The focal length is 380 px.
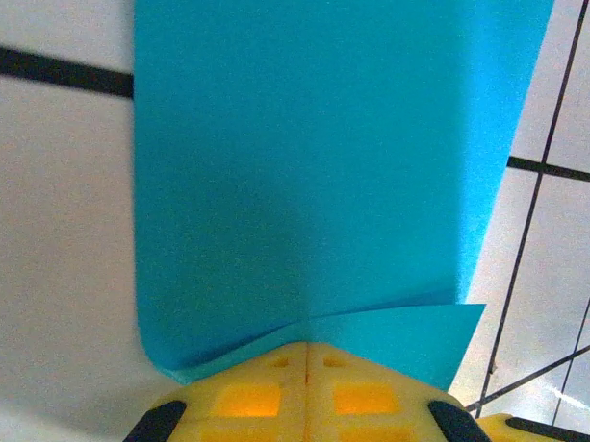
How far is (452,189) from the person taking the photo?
0.110 meters

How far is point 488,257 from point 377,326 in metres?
0.058

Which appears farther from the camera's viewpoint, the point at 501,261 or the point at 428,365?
the point at 501,261

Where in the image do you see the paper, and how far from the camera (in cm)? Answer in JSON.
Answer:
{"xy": [318, 161], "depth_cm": 8.2}

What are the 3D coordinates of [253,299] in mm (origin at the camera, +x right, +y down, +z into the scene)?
(-9, 17, 81)

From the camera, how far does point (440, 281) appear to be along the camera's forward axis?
4.64 inches

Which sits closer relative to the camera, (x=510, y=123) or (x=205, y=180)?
(x=205, y=180)

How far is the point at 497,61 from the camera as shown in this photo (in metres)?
0.108

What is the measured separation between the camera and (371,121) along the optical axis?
8.8 centimetres

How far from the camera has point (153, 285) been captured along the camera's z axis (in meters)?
0.069

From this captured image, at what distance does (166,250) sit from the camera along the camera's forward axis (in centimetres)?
6.9

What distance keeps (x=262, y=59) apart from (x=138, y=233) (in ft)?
0.126

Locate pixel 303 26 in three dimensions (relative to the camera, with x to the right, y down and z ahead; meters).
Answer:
(0.002, -0.037, 0.073)

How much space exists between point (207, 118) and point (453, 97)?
69 mm

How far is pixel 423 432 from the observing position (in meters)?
0.055

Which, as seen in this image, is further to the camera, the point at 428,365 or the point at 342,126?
the point at 428,365

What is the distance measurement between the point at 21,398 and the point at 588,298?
254 mm

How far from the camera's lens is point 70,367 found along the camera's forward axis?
0.210 feet
